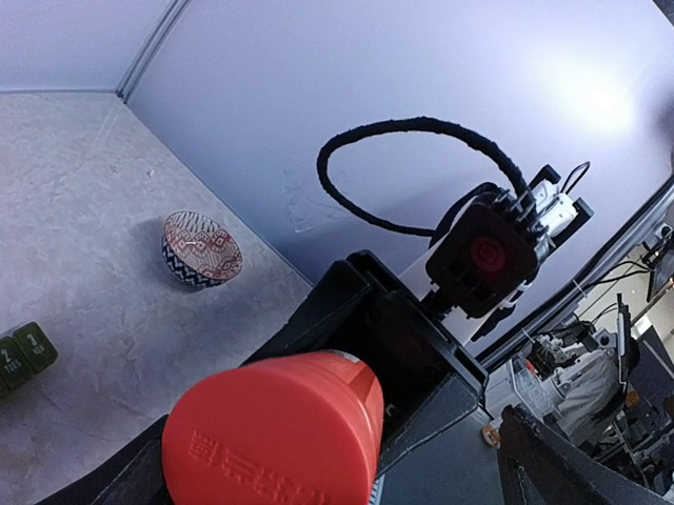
Could you check if the spot at 362,296 is closer to the camera than 10 cm?
nope
Please tell me the depth of the spot at 389,20 as seen from the camera. Reply in plain English.
About 58.7 cm.
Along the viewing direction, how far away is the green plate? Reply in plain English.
I don't see the green plate anywhere in the frame.
